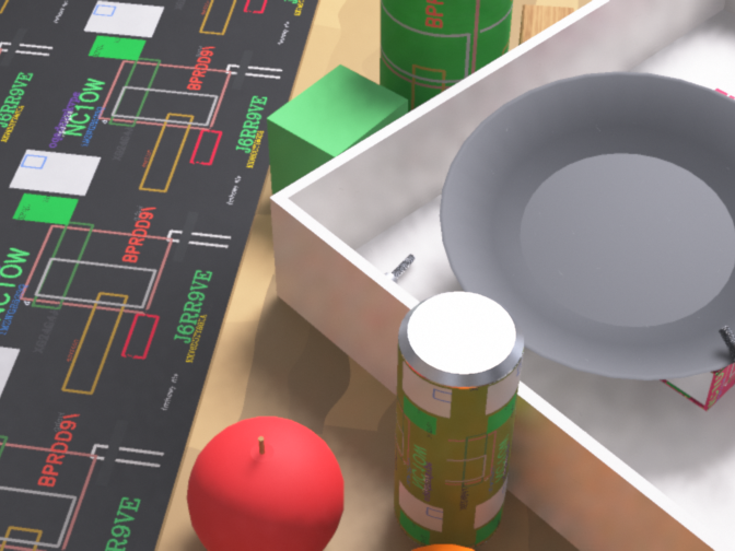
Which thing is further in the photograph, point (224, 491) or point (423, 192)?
point (423, 192)

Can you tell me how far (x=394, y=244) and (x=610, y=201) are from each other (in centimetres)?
12.6

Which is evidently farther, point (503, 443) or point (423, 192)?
point (423, 192)

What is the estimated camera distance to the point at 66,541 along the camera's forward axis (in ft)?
4.686

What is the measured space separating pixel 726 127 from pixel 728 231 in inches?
2.46

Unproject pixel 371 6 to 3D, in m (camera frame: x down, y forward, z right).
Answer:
(-0.186, 0.975, 0.003)

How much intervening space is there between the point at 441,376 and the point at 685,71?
42.1 centimetres

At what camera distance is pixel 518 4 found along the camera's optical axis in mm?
976

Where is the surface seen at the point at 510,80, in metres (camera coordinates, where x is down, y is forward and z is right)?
(-0.114, 0.825, 0.083)

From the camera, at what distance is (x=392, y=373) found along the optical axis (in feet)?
2.402

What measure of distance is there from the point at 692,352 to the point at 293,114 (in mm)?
263

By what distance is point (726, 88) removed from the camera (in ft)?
2.986

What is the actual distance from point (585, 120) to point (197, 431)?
0.277m

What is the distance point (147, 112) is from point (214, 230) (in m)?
0.247

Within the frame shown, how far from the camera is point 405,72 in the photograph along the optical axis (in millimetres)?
844

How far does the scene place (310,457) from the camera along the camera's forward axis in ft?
2.094

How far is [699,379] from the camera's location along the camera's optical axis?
28.52 inches

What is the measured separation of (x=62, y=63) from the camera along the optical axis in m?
1.955

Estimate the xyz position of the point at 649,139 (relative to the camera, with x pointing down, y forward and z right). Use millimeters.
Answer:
(-76, 791, 157)

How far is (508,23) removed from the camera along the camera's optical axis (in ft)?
2.740
